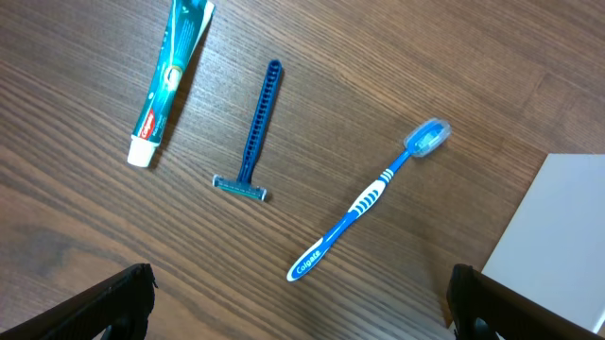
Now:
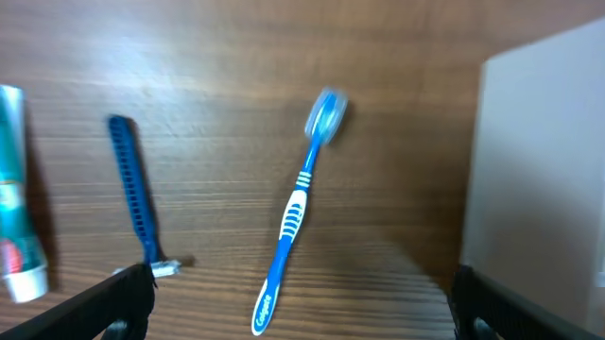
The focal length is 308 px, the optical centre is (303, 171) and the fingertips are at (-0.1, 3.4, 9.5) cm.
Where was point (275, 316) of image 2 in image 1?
[309, 273]
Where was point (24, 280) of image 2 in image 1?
[143, 148]
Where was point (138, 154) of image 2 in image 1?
[275, 97]
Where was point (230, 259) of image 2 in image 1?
[298, 210]
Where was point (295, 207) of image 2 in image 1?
[374, 193]
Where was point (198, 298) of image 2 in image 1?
[256, 229]
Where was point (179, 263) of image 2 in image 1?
[265, 194]
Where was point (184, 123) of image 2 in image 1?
[320, 92]
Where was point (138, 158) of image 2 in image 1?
[274, 100]
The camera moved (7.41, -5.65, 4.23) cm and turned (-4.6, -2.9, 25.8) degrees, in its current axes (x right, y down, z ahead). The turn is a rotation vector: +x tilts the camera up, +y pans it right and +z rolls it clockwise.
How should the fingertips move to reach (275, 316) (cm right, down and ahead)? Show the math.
Same point in image 1: (309, 273)
Lens distortion: small
Corrected for the turn = (309, 273) rotated by (4.6, 2.9, -25.8) degrees = (362, 232)
Disparity in x = 362 - 275 = 87 px
Pixels from centre = 362 - 303 = 59 px
Depth = (focal length * move right - pixels from centre * move ahead) / disparity = (308 * 7.41 - 59 * 4.23) / 87 = (2282.28 - 249.57) / 87 = 2032.71 / 87 = 23.4 cm
Right of the camera = (x - centre x) * depth / focal length = (275 - 303) * 23.4 / 308 = -2.1 cm
Down from the camera = (y - centre y) * depth / focal length = (316 - 171) * 23.4 / 308 = 11.0 cm
From the fingertips = (right, down, depth) - fingertips = (-2.1, 11.0, 23.4) - (-0.1, 3.4, 9.5) = (-2.0, 7.6, 13.9) cm
Between the fingers? no
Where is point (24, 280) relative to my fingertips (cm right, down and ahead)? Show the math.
Same point in image 1: (143, 148)
Lens distortion: small
Corrected for the turn = (143, 148) rotated by (4.6, 2.9, -25.8) degrees = (162, 192)
Disparity in x = 162 - 24 = 138 px
Pixels from centre = 162 - 303 = -141 px
Depth = (focal length * move right - pixels from centre * move ahead) / disparity = (308 * 7.41 - (-141) * 4.23) / 138 = (2282.28 - (-596.43)) / 138 = 2878.71 / 138 = 20.9 cm
Right of the camera ≈ -19.2 cm
Down from the camera ≈ 7.6 cm
From the fingertips = (right, down, depth) - fingertips = (-19.2, 7.6, 20.9) - (-0.1, 3.4, 9.5) = (-19.1, 4.2, 11.4) cm
Between the fingers? no
